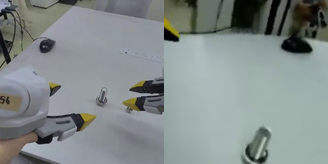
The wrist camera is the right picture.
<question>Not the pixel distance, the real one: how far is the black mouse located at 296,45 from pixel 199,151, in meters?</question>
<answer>roughly 0.427m</answer>
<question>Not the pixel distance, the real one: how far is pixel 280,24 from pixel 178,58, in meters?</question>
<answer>roughly 1.774m</answer>
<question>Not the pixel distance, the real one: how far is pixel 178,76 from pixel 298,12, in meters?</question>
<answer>roughly 2.127m</answer>
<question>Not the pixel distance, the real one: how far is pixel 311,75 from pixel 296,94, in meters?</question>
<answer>roughly 0.108m</answer>
